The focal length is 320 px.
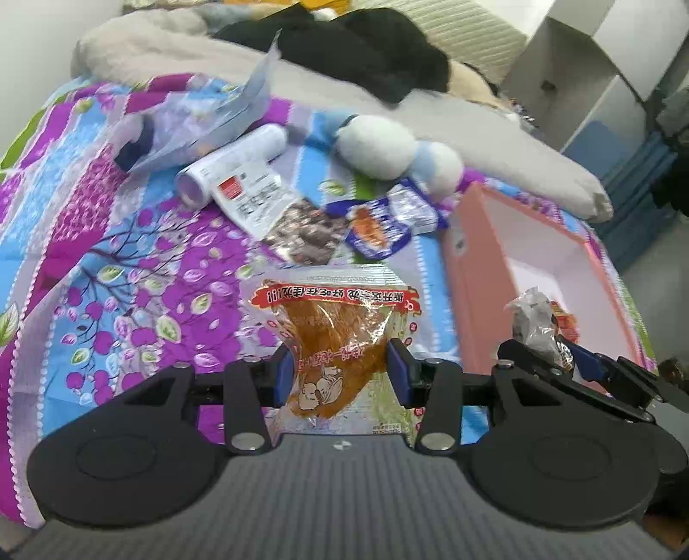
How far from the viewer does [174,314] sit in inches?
11.53

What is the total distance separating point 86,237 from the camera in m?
0.29

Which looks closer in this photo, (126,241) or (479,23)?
(126,241)

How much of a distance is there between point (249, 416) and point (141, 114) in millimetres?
432

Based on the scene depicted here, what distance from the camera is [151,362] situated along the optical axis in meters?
0.26

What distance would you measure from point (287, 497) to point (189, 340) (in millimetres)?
282

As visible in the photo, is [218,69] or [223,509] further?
[218,69]

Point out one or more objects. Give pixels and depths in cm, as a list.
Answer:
- bedspread (128, 275): 28.7 cm

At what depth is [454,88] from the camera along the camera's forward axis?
1073 mm

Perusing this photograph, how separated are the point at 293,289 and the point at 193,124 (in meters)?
0.39

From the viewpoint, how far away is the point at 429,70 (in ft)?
2.69

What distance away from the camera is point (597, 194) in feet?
3.10

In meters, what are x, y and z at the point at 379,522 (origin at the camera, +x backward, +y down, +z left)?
(-0.039, 0.040, -0.005)

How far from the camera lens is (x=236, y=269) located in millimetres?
353

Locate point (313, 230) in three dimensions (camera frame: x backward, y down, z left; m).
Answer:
(-0.432, -0.055, 0.042)

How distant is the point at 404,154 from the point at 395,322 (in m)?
0.41

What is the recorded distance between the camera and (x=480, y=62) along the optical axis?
159.7cm

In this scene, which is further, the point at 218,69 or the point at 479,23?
the point at 479,23
